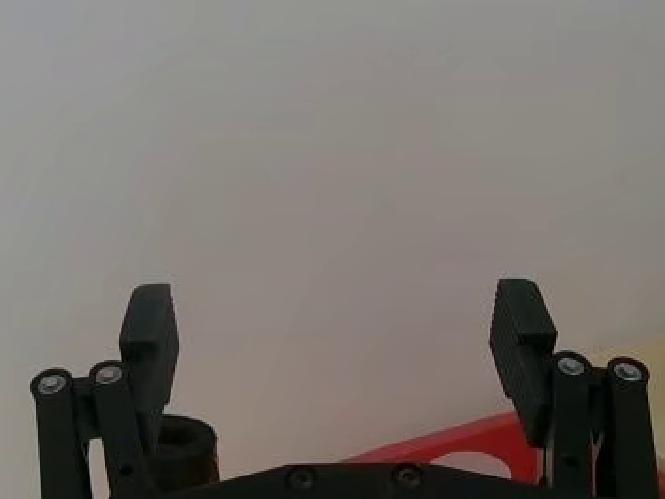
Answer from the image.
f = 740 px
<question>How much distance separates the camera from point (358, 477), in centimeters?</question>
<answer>11.9</answer>
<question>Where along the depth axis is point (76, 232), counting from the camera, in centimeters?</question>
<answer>46.2</answer>
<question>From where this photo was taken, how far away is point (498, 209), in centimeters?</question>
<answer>56.3</answer>
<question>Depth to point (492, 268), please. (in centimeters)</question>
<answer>57.8</answer>
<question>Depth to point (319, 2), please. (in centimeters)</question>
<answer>45.8</answer>
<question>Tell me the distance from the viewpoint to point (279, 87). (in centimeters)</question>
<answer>47.0</answer>
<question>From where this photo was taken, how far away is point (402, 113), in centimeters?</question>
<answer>50.7</answer>
